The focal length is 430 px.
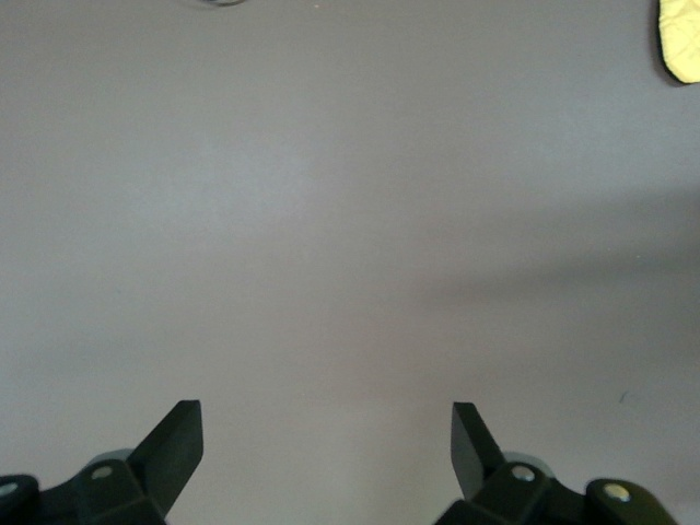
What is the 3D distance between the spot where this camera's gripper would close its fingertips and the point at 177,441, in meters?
0.056

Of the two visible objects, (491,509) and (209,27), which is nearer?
(491,509)

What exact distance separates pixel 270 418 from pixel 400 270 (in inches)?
11.81

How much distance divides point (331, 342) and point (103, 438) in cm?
40.5

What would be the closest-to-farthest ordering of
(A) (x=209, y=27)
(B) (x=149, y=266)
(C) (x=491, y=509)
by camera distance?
1. (C) (x=491, y=509)
2. (A) (x=209, y=27)
3. (B) (x=149, y=266)

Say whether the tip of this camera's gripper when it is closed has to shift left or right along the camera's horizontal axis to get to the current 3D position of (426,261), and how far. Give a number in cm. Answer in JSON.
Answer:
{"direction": "right", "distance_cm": 11.0}

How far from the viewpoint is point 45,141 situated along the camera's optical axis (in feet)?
1.963

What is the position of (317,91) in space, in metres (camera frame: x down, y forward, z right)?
(-0.234, 0.561, -0.047)

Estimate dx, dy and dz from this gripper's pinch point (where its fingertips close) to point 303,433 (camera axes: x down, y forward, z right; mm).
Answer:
(191, 478, -66)

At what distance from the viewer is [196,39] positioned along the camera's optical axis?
22.13 inches

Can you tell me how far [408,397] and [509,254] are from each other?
25.1 cm

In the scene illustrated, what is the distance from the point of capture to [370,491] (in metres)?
0.650

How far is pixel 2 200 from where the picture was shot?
0.617 m

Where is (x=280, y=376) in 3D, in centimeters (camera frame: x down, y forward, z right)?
(16.3, 63.0, -10.8)

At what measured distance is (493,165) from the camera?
56.1cm

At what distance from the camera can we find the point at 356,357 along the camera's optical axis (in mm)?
616

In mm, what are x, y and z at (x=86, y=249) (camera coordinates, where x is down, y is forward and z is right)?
(-26, 620, -393)

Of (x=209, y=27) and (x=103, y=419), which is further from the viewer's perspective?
(x=103, y=419)

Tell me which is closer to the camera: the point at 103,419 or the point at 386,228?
the point at 386,228

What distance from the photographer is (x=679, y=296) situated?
0.571m

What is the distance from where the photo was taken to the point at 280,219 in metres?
0.592

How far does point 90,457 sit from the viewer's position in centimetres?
67.6

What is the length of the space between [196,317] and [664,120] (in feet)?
2.256

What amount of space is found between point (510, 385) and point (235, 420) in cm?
41.3

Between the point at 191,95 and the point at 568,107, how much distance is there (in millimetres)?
499

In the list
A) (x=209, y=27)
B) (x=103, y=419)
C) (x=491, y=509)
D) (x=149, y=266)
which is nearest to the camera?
(x=491, y=509)

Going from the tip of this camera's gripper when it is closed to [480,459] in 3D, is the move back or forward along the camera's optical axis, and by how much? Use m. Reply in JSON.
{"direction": "back", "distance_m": 0.050}
